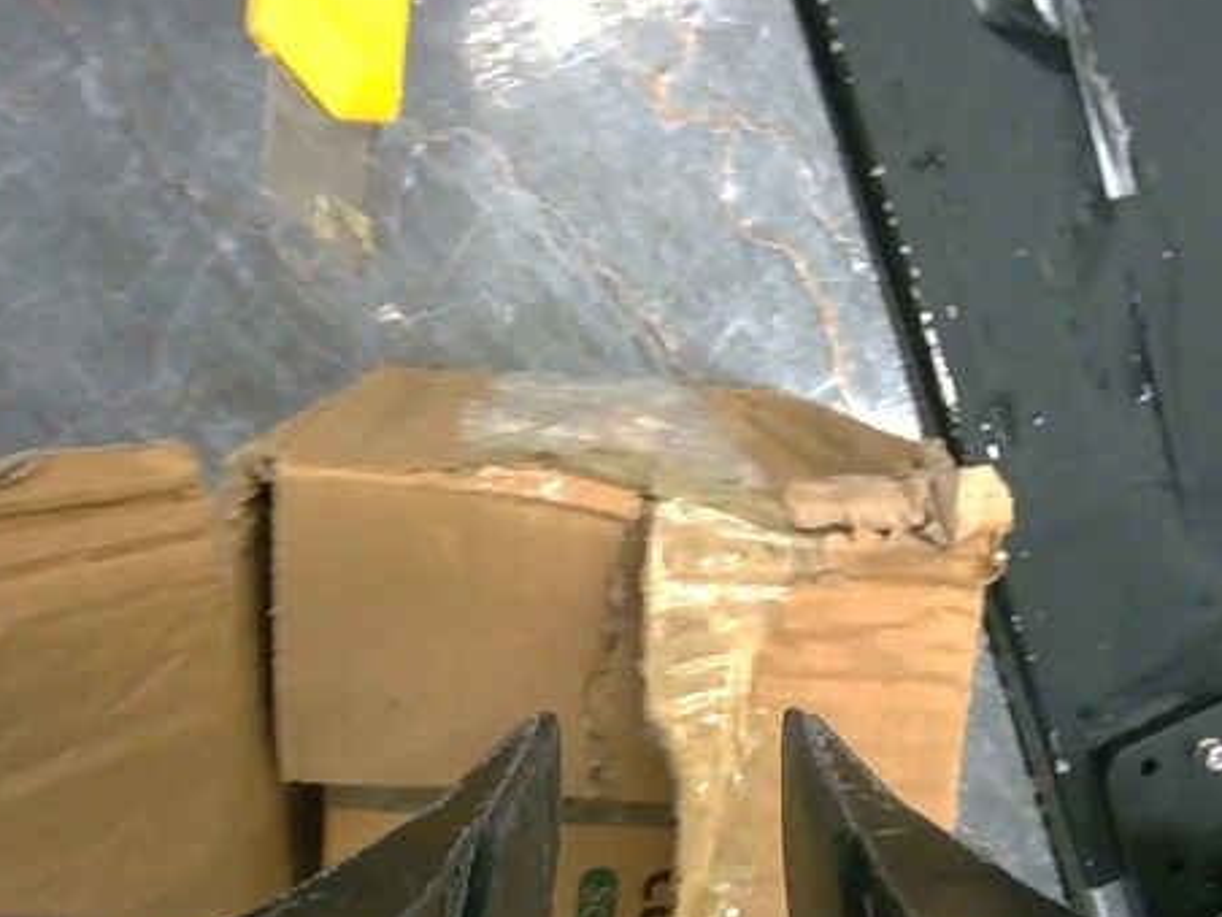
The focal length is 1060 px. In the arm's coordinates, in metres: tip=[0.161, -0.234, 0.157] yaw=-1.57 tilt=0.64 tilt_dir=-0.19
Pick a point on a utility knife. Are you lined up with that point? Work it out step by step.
Utility knife: pixel (333, 22)
Where the gripper would land, going straight down: (659, 716)
Gap right in the picture ≈ -0.041 m
Gap up in the picture ≈ 0.095 m
Picture right, in the arm's axes = (cos(yaw), sin(yaw)) = (cos(-1.57), sin(-1.57)) = (0.001, -1.000)
Picture up, in the arm's axes = (-sin(yaw), cos(yaw)) = (1.000, 0.001)
Move = gap right × picture right + gap up × picture up = -0.041 × (0.001, -1.000) + 0.095 × (1.000, 0.001) = (0.095, 0.041) m
Target = tip + move = (0.161, -0.234) + (0.095, 0.041) = (0.256, -0.193) m
Length of the move = √(0.095² + 0.041²) = 0.103 m
Lined up (within 0.02 m)? 0.103 ≥ 0.02, so no
